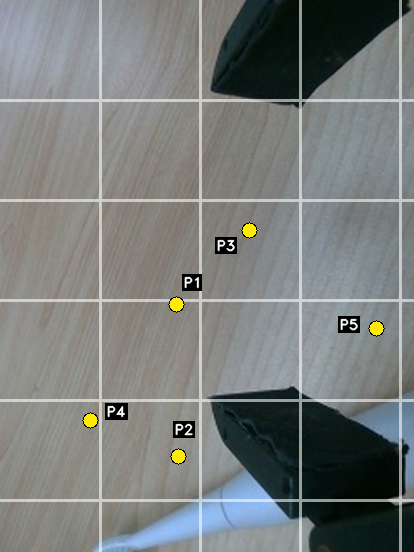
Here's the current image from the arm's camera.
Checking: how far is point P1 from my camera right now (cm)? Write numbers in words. eighteen centimetres
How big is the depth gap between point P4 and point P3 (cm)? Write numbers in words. three centimetres
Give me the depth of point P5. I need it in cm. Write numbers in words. fourteen centimetres
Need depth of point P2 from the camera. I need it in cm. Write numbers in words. seventeen centimetres
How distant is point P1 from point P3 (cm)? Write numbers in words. five centimetres
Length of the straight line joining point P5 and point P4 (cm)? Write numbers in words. fifteen centimetres
